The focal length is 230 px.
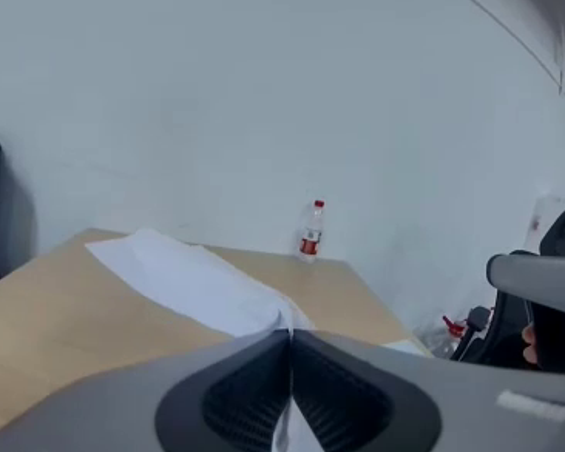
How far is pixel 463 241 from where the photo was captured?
3.388 feet

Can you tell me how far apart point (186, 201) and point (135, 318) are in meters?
0.447

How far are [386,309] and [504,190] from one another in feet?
3.638

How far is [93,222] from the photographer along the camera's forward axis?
72.8 centimetres

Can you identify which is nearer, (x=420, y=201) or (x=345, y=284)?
(x=345, y=284)

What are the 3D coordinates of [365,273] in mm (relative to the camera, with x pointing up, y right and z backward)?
(-211, 358, -969)

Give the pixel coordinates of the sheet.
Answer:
(190, 279)

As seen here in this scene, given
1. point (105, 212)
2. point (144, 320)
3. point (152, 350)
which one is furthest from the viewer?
point (105, 212)

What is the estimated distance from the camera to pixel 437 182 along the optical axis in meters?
0.903

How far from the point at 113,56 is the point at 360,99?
873 millimetres

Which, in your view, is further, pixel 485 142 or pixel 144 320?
pixel 485 142

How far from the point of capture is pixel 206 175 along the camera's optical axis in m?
0.751

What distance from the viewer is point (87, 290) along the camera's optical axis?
441mm

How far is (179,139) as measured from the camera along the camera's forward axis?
0.701 meters

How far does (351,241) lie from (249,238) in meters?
0.404

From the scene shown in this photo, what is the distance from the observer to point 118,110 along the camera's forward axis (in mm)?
633

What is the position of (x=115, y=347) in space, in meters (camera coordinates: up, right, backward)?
(-0.212, -0.290, -0.331)

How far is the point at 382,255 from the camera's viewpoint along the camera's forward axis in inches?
37.66
